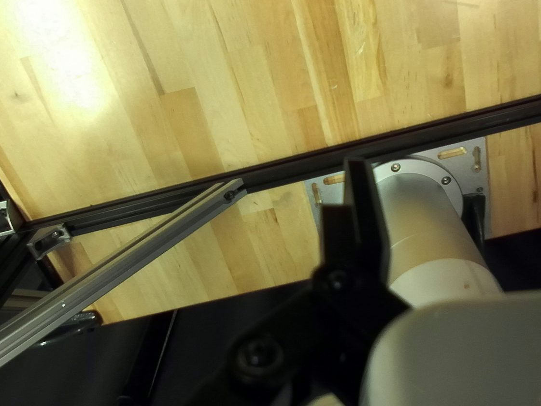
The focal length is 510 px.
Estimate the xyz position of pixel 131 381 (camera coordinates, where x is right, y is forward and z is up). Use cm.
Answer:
(-22.3, 85.3, -28.8)

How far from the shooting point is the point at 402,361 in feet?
0.228

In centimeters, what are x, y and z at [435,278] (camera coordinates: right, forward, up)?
(11.9, 36.1, -5.4)

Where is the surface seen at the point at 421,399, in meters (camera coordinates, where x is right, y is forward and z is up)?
(0.019, 0.064, -0.025)

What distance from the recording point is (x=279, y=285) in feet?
1.965

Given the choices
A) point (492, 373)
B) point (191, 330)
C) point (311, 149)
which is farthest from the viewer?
point (191, 330)

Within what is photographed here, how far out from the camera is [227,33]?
451 mm

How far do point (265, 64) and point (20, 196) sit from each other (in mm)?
286

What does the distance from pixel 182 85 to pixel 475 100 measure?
0.278m

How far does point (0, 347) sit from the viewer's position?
0.373m

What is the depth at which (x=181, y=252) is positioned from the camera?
57.3 centimetres

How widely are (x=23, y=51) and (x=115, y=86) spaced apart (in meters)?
0.081

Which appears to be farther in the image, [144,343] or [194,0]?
[144,343]

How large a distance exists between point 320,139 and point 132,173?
0.192m

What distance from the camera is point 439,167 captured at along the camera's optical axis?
1.638ft

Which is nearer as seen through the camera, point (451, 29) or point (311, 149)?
point (451, 29)

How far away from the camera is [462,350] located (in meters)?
0.068

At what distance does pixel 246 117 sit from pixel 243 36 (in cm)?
7.6

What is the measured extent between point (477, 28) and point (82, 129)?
37.8 centimetres

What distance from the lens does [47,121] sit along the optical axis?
49.7 centimetres

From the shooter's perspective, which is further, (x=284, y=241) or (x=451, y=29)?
(x=284, y=241)

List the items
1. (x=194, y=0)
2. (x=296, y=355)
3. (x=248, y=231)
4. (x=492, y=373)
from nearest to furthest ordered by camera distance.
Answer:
(x=492, y=373) → (x=296, y=355) → (x=194, y=0) → (x=248, y=231)

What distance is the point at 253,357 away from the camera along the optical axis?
9.2 cm
